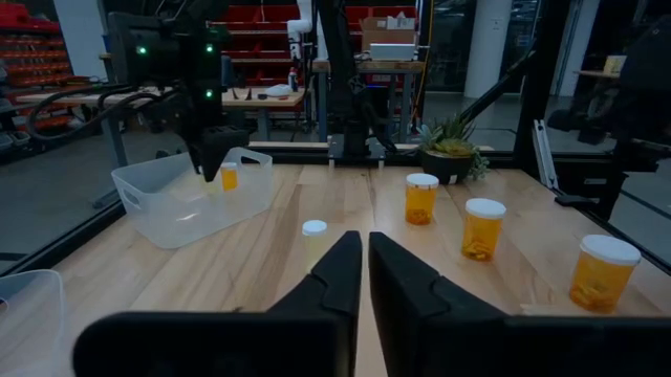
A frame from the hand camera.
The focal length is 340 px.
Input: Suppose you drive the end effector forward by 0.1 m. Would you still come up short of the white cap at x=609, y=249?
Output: Yes.
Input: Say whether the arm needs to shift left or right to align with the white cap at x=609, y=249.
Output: Right.
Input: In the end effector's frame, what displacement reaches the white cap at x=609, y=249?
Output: Right 0.252 m, down 0.109 m, forward 0.190 m.
